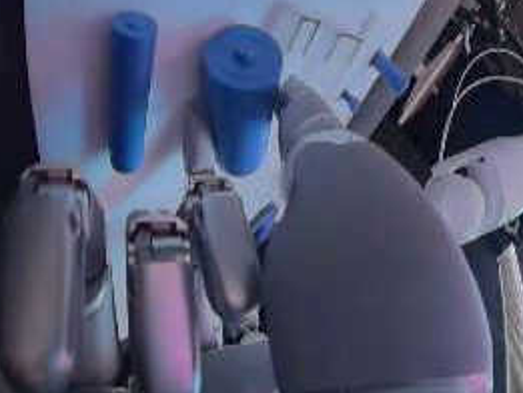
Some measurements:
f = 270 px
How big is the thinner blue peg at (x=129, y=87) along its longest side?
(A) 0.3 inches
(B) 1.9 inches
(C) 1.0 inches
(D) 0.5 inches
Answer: B
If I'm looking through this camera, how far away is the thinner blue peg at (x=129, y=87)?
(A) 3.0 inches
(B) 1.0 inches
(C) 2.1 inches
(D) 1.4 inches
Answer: A
